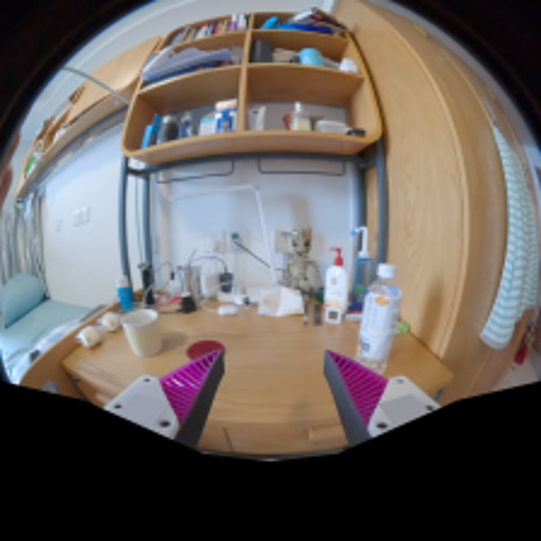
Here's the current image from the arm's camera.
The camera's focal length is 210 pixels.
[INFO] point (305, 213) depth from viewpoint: 76.7 cm
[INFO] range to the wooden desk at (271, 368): 37.0 cm
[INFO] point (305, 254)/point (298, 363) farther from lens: Point (305, 254)
